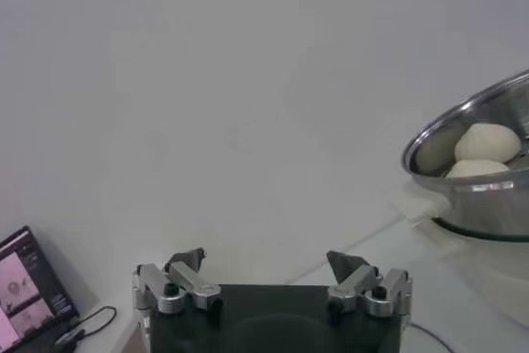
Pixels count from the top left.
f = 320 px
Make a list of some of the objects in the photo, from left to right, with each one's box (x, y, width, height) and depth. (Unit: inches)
- white steamed bun: [447, 159, 63, 19], 14.8 in
- white steamed bun: [454, 123, 67, 40], 16.7 in

